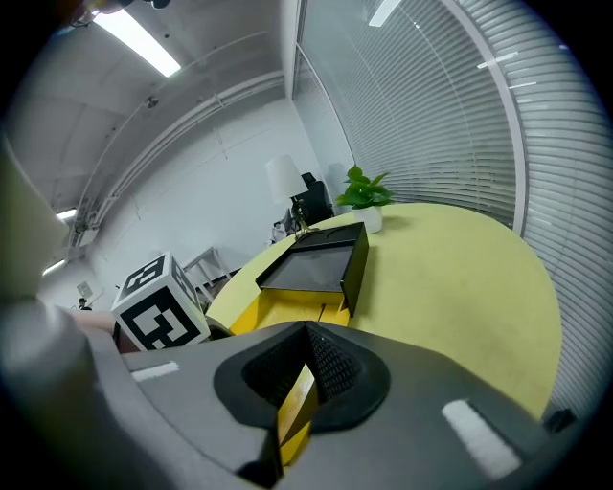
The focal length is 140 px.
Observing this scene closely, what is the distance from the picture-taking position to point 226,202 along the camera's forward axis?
2.318 m

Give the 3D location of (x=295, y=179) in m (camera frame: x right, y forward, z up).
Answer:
(-0.047, 0.558, 0.274)

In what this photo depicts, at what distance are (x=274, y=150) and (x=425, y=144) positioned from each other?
2.236 meters

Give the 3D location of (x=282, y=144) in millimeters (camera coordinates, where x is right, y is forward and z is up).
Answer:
(-404, 2047, 1647)

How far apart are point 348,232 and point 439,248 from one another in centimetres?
23.4

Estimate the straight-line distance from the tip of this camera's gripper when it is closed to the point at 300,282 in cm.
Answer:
16.7

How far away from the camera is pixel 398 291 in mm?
236

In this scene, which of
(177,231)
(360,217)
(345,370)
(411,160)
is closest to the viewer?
(345,370)

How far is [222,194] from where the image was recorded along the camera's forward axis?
2.266 m

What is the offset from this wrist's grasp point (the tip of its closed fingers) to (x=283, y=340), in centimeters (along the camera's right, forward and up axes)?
(-0.8, -2.7, -0.4)

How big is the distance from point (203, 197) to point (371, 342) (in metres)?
3.058

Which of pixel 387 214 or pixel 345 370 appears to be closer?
pixel 345 370

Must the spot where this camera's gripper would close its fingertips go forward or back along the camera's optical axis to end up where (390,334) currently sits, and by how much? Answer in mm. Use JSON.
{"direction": "forward", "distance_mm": 68}

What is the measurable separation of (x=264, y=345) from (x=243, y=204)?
2650mm

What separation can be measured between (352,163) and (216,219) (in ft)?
7.968

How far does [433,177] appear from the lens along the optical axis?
0.503 meters

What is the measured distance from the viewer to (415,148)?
51.9 cm

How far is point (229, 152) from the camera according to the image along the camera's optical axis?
2.037 metres

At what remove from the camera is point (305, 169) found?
220.3cm

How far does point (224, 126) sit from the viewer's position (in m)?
1.870

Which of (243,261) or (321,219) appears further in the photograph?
(243,261)

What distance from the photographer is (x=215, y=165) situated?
6.837 feet

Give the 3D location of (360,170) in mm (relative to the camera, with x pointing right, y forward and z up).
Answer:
(190, 463, 270)

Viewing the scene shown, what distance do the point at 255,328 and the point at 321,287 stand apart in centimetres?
17.2

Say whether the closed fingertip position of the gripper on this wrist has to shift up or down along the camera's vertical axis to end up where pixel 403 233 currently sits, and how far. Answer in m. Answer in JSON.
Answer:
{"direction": "up", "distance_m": 0.096}

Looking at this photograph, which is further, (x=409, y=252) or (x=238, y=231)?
(x=238, y=231)

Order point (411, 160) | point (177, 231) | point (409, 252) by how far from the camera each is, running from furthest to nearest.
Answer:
1. point (177, 231)
2. point (411, 160)
3. point (409, 252)
